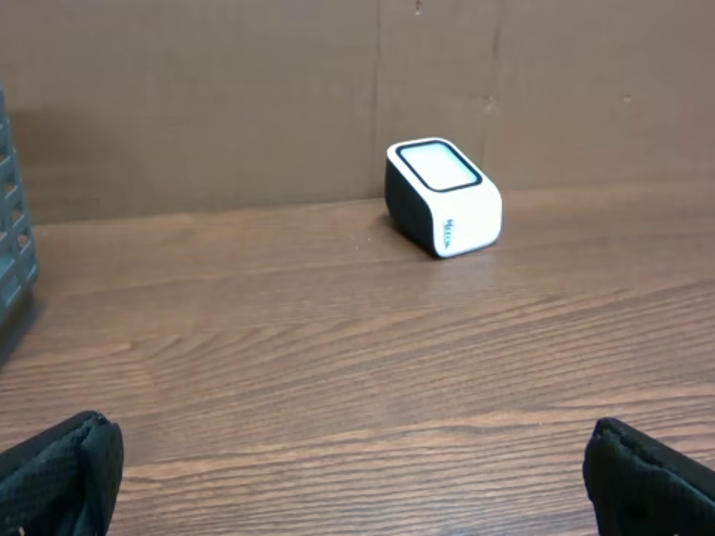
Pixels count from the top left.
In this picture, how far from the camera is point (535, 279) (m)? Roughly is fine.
0.47
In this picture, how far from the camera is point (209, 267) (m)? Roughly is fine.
0.48
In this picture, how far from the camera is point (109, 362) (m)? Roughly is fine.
0.36
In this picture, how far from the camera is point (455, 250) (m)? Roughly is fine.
0.50
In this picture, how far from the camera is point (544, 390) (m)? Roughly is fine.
0.34
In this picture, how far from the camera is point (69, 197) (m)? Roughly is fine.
0.57
